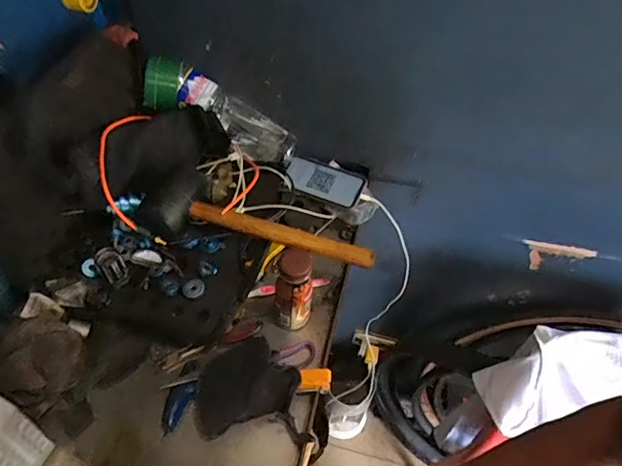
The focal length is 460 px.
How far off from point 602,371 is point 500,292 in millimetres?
302

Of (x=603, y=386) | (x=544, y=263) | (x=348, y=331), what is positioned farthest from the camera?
(x=348, y=331)

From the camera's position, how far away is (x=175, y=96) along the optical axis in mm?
726

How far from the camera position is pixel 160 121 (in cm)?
72.0

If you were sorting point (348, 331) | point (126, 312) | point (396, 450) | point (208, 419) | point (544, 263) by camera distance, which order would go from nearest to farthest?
point (208, 419) < point (126, 312) < point (544, 263) < point (348, 331) < point (396, 450)

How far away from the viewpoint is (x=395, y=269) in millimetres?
1076

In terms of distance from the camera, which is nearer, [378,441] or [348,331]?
[348,331]

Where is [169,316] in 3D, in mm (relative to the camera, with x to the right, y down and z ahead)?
(-189, 112, 613)

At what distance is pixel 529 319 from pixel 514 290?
0.07 m

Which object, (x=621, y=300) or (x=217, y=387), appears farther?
(x=621, y=300)

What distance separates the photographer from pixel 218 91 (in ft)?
2.52

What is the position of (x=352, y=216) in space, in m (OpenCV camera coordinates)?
(0.071, -0.029, 0.786)

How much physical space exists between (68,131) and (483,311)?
92.4 cm

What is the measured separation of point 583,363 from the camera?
0.73 m

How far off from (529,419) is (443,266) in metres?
0.36

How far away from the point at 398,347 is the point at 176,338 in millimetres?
760

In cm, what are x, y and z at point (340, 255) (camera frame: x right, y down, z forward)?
(4.0, 3.1, 62.9)

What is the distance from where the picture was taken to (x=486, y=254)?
95.7 centimetres

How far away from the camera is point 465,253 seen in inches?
38.34

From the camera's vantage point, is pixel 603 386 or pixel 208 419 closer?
pixel 208 419

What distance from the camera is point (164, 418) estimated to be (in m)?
0.57

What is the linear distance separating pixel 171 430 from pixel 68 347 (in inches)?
6.67

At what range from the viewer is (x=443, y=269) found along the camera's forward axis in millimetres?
1033
